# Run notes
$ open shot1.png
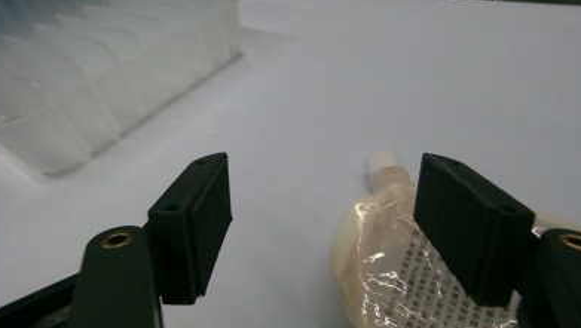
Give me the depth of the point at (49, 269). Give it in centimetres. ~17.4 centimetres
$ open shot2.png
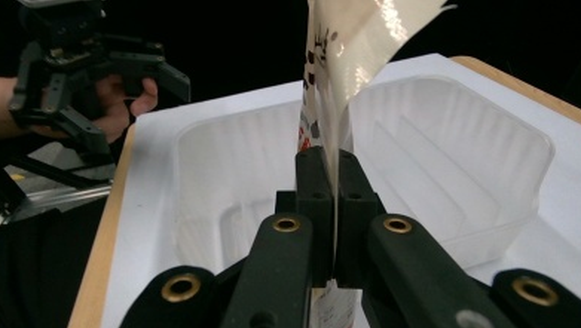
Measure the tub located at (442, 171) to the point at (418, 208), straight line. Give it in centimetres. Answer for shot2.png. ~4.0 centimetres
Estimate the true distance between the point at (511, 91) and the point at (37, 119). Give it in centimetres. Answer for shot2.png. ~51.3 centimetres
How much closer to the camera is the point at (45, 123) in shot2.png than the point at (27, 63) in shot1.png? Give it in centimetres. 4.4 centimetres
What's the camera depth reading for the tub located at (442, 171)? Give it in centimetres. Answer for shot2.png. ~22.8 centimetres
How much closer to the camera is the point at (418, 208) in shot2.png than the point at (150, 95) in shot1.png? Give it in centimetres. 5.1 centimetres
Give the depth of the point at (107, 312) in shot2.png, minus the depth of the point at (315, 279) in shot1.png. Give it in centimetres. 8.6 centimetres
